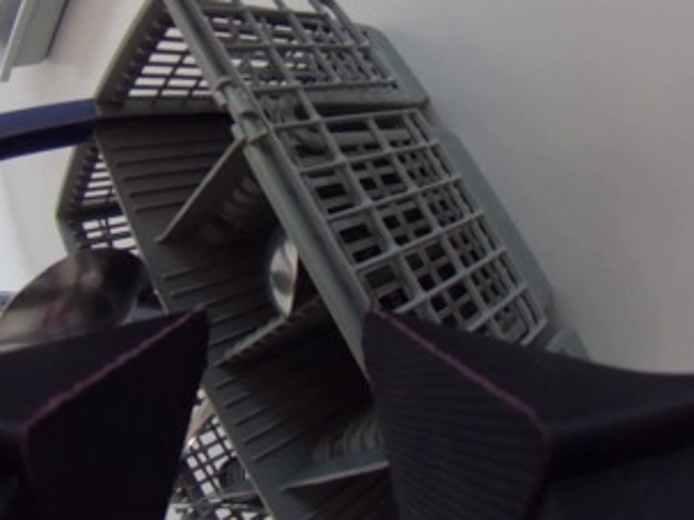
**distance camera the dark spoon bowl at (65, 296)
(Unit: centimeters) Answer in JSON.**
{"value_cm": 13.3}

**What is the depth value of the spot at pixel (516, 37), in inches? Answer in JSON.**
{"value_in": 7.5}

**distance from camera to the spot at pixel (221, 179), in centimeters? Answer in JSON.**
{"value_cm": 15.9}

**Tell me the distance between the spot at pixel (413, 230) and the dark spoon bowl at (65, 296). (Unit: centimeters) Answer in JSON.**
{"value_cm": 10.3}

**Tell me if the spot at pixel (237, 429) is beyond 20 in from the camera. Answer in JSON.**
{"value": false}

